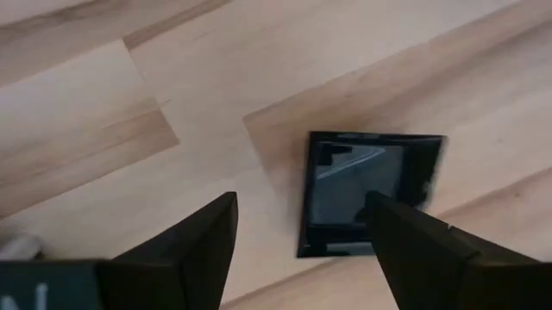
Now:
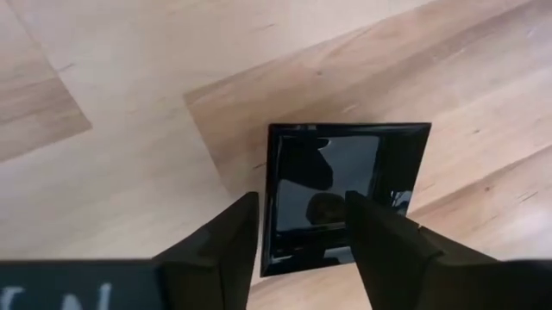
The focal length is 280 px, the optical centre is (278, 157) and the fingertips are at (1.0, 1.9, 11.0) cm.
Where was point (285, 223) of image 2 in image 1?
[319, 217]
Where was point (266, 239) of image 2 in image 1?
[302, 230]
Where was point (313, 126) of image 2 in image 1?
[345, 134]
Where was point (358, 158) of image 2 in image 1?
[384, 164]
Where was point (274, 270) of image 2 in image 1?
[308, 253]
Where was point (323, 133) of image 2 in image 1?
[353, 141]
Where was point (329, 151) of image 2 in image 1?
[359, 156]
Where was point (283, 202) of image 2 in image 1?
[318, 199]
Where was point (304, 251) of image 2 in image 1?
[334, 241]
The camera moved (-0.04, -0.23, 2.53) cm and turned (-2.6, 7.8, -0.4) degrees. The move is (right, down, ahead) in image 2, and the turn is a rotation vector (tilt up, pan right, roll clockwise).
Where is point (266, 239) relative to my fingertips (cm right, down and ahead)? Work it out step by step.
Same point in image 1: (302, 230)
Lens distortion: small
With the camera's turn undone = (302, 230) rotated by (2.6, -7.8, 0.4) degrees = (263, 216)
Parallax in y = 216 - 239 = -23 px
Pixels from centre = 216 - 157 = 59 px
Depth = (focal length · move down - pixels from centre · move ahead) / parallax = (280 · (-0.23) - 59 · 2.53) / (-23) = (-64.4 - 149.27) / (-23) = -213.67 / (-23) = 9.3 cm
Right of the camera = (x - centre x) · depth / focal length = (266 - 278) · 9.3 / 280 = -0.4 cm
Down from the camera = (y - centre y) · depth / focal length = (239 - 157) · 9.3 / 280 = 2.7 cm
Offset = (right, down, depth) - fingertips = (-0.4, 2.7, 9.3) - (1.0, 1.9, 11.0) = (-1.4, 0.8, -1.7) cm
If I closed now, would that point be between the fingertips? yes
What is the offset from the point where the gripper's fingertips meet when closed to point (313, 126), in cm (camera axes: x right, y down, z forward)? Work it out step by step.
Same point in image 1: (345, 134)
Lens distortion: small
With the camera's turn undone = (345, 134) rotated by (2.6, -7.8, 0.4) degrees = (306, 122)
Parallax in x = 306 - 313 = -7 px, too small to triangulate
Estimated depth ≈ 9.0 cm
Right of the camera = (x - centre x) · depth / focal length = (313 - 278) · 9.0 / 280 = 1.1 cm
Down from the camera = (y - centre y) · depth / focal length = (126 - 157) · 9.0 / 280 = -1.0 cm
Offset = (right, down, depth) - fingertips = (1.1, -1.0, 9.0) - (1.0, 1.9, 11.0) = (0.1, -2.9, -2.0) cm
If I closed now, would that point be between the fingertips? no
